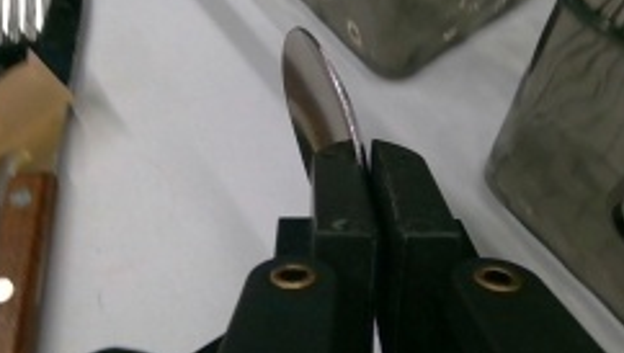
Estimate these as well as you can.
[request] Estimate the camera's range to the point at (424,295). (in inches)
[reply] 3.0in.
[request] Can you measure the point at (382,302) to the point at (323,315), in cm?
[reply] About 2.2cm apart.
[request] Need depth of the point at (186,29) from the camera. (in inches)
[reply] Looks like 7.9in.
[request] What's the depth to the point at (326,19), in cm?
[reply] I'd say 19.3cm.
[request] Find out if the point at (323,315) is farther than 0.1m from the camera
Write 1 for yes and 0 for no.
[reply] 0
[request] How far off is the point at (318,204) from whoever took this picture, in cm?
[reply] Close to 8.3cm.
